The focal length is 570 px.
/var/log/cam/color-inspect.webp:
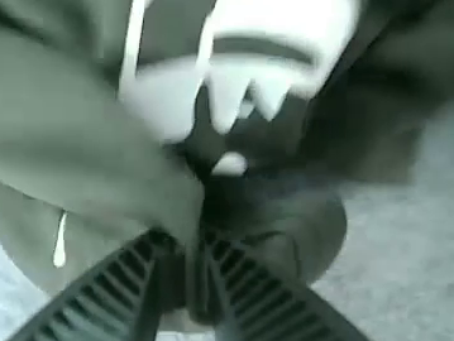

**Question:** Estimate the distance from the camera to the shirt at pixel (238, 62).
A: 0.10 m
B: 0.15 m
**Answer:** B

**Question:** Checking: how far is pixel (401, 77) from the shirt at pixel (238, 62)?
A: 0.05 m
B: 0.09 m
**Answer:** A

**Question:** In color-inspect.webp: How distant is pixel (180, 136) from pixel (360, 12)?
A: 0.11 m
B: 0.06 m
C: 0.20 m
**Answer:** B

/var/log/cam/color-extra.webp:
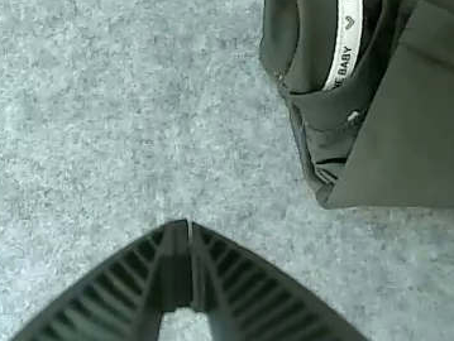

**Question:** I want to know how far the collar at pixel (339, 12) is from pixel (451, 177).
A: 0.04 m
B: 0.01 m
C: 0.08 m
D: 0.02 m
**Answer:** C

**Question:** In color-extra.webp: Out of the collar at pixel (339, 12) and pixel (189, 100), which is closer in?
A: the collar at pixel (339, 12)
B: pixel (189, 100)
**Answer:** A

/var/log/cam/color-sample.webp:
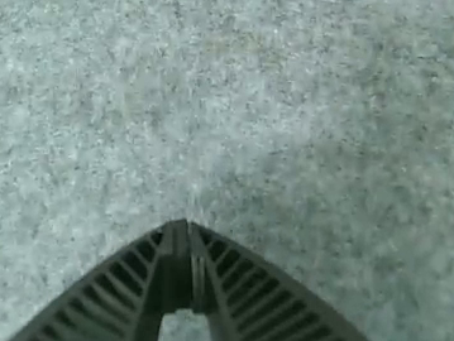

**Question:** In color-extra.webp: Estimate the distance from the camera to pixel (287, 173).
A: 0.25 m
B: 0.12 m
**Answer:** A

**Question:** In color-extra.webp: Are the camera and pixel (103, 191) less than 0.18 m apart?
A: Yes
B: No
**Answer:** B

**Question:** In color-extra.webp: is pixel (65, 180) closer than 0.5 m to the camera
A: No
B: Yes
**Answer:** B

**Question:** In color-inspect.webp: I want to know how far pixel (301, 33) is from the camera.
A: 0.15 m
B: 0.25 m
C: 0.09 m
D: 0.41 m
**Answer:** A

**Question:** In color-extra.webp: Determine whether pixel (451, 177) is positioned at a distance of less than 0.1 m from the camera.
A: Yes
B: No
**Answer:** B

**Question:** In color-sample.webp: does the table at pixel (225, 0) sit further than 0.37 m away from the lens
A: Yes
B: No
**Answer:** B

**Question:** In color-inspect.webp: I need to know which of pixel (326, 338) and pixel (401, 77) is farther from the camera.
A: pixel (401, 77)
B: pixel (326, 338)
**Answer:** A

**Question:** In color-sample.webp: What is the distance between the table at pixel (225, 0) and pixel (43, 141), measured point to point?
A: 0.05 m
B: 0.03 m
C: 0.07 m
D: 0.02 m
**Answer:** C

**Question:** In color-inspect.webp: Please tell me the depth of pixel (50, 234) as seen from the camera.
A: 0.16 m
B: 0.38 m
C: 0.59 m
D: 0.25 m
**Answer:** A

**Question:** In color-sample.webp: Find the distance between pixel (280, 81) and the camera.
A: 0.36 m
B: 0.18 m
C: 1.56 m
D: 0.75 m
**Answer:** B

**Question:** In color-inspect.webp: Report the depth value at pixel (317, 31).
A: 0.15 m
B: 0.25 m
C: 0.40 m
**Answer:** A

